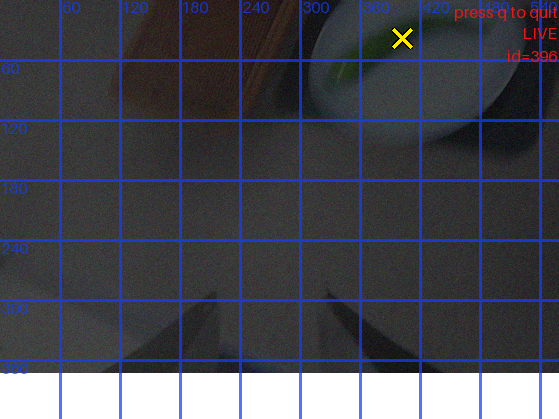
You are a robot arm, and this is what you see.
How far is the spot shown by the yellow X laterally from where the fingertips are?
Should be 134 mm right.

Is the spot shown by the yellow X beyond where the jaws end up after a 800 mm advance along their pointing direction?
No

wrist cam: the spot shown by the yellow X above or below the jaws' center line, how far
Target offset 91 mm up.

